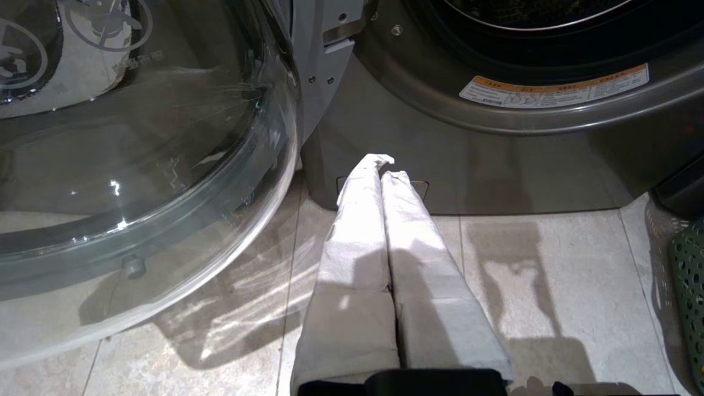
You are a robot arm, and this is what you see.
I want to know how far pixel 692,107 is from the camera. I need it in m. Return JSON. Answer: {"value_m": 0.552}
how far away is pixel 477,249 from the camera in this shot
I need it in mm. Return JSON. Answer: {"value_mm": 797}
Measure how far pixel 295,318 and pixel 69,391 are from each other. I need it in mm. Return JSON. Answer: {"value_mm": 405}
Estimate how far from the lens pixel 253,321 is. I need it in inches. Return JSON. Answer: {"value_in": 28.7}
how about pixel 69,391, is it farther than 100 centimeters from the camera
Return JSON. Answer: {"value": false}
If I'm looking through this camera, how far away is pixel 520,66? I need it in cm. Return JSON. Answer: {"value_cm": 51.5}
